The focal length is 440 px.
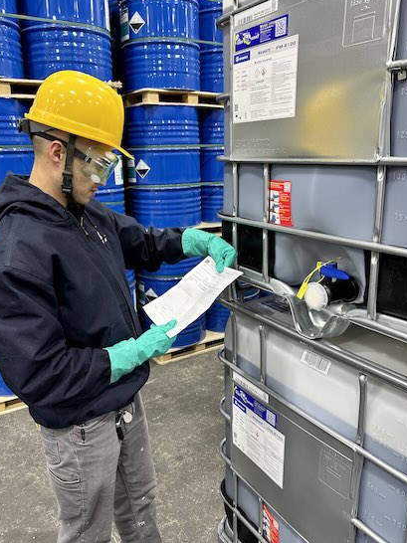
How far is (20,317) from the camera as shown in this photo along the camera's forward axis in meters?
1.26

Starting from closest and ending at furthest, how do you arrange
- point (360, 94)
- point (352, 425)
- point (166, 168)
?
point (360, 94) < point (352, 425) < point (166, 168)

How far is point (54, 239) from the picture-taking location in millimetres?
1381

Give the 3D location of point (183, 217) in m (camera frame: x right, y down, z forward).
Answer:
(-0.18, -0.48, 3.93)

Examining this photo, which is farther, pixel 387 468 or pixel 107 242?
pixel 107 242

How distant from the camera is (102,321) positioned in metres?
1.48

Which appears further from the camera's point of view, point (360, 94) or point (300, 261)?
point (300, 261)

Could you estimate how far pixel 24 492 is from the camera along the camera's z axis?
2573 mm

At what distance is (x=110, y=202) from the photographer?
3.63m

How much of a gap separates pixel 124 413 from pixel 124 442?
0.51ft

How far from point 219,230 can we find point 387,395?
3410 millimetres

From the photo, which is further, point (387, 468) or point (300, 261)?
point (300, 261)

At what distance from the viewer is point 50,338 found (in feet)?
4.22

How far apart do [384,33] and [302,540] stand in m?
1.53

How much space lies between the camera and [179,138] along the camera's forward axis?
12.3 ft

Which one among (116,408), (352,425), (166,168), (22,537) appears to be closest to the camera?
(352,425)

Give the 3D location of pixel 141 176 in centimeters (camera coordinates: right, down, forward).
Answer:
(-54, -83, 382)

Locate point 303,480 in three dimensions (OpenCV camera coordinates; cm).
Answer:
(32, 67, 142)

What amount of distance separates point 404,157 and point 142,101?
3128 mm

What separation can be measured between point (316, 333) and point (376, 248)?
33cm

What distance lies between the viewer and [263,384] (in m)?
1.51

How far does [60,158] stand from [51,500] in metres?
2.04

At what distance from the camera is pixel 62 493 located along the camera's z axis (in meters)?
1.55
